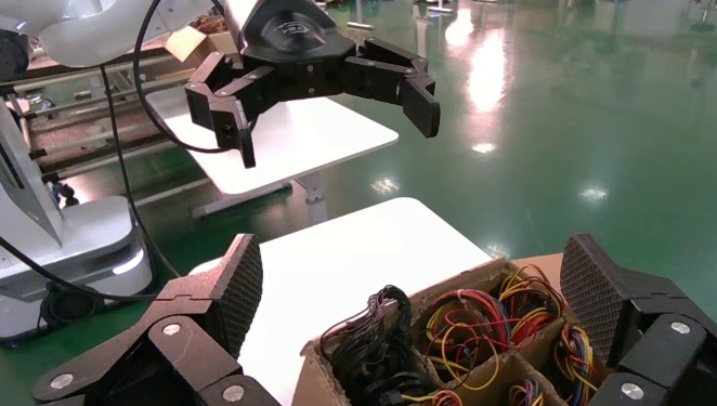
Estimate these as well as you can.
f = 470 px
- The spot at (612,80) is how far from the spot at (30,170)?
A) 2.07m
B) 3.83m
C) 7.05m
D) 13.01m
- B
- Can you tell how far the spot at (30,170) is from the camera?
A) 1.66m
B) 0.93m
C) 2.98m
D) 5.33m
- A
- How far does the camera sit from the spot at (266,220)?
A) 4.51m
B) 2.35m
- B
- How far is the spot at (391,330) from me, looking through this camera?
A) 0.47m
B) 0.30m
- A
- delta depth the spot at (689,274) vs the spot at (434,336)?
A) 0.43m
B) 1.26m
C) 0.74m
- B
- camera-to-spot at (612,80) minus camera-to-spot at (93,328)?
A) 0.68m
B) 1.88m
C) 0.95m
D) 1.34m
- B
- I'd like to know the distance between the spot at (391,330) and the spot at (689,274).
A) 7.65m
B) 1.78m
C) 3.69m
- B
- Straight-line distance, the spot at (266,220) to the spot at (93,328)?
A) 0.87m
B) 2.60m
C) 1.50m
- A
